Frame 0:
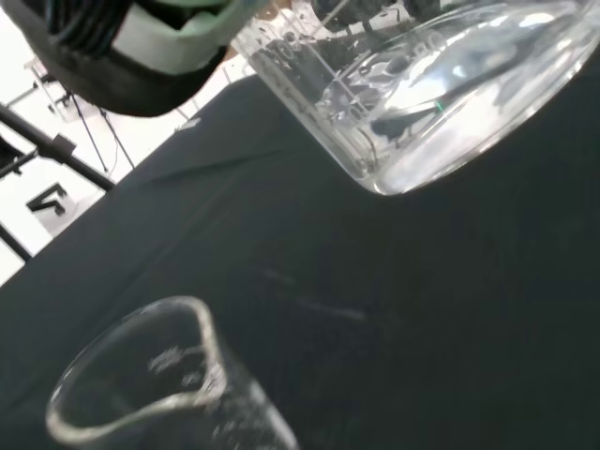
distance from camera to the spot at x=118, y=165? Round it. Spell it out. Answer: two hundred sixty-one centimetres
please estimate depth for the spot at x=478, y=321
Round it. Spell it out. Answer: thirty centimetres
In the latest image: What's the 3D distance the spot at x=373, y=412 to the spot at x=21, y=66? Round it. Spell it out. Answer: three hundred forty-three centimetres
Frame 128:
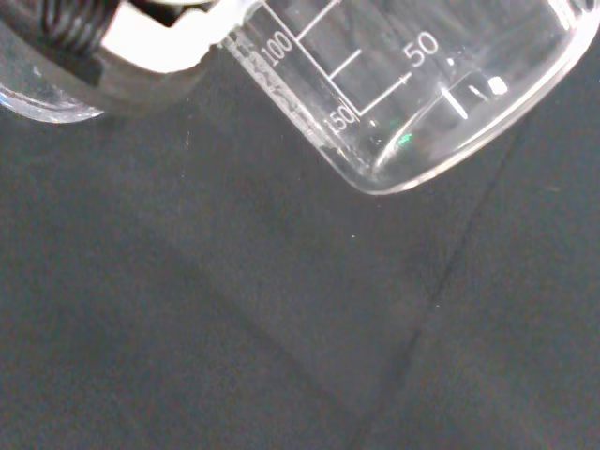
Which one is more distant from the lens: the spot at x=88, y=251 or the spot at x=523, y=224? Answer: the spot at x=523, y=224
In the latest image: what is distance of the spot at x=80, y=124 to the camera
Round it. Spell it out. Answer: twenty-four centimetres
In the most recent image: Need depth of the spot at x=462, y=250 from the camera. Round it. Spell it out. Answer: thirty-four centimetres
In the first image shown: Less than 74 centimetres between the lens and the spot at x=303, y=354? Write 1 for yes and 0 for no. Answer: 1
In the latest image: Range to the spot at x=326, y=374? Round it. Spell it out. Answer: twenty-eight centimetres
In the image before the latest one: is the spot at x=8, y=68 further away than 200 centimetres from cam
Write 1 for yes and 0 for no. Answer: 1
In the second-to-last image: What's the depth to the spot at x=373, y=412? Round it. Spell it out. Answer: twenty-eight centimetres
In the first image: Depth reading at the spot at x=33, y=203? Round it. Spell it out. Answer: two hundred fifty-five centimetres
